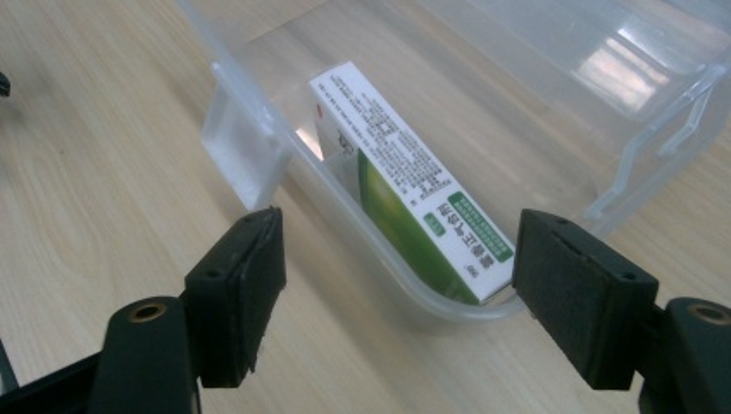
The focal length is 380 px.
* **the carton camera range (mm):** 169
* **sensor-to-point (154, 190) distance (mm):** 283
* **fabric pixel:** Not found.
